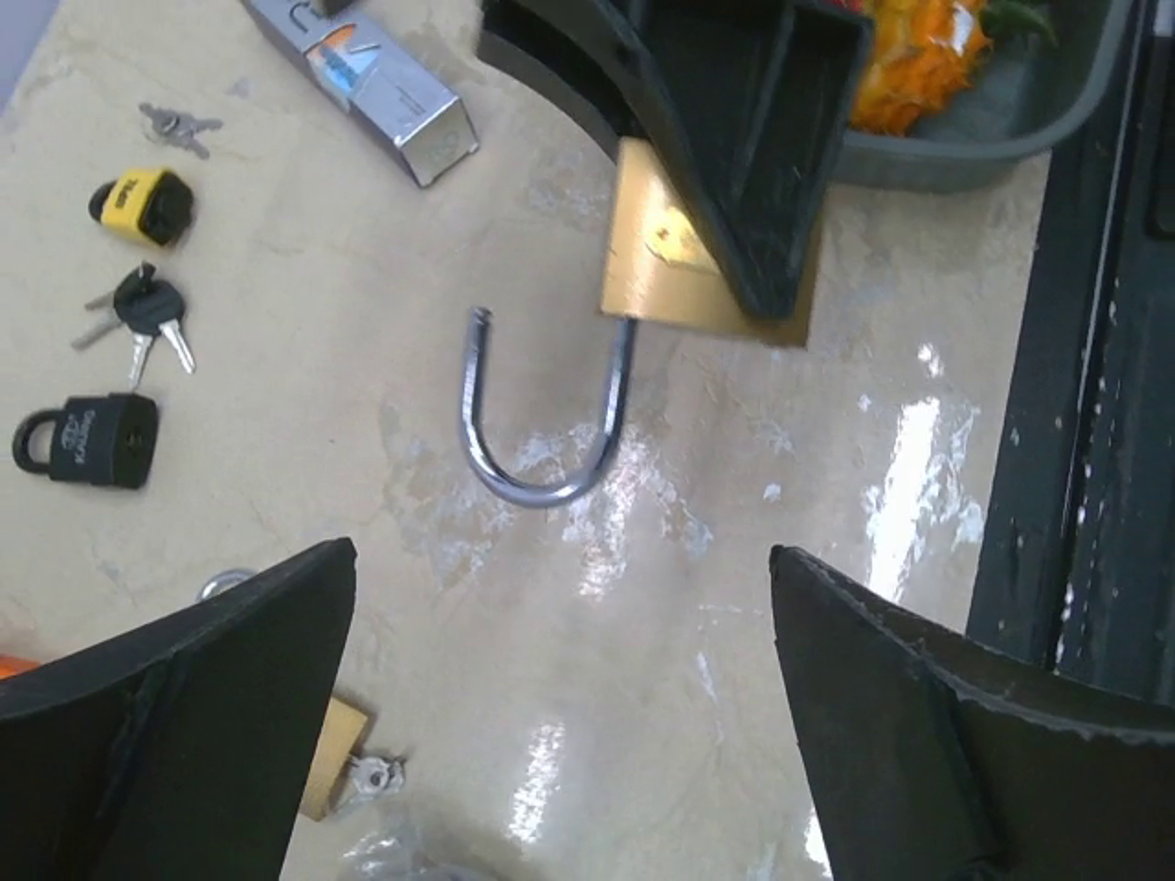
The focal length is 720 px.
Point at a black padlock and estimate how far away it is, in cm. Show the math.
Location: (103, 435)
Edges: (80, 482), (89, 398)
Size in pixels = √((89 - 80)² + (482 - 398)²) = 84 px
Physical size ≈ 5.0 cm
Depth = focal length · physical size / size in pixels = 720 · 5.0 / 84 = 42.9 cm
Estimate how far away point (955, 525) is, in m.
0.37
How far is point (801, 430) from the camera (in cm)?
38.7
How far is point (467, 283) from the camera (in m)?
0.43
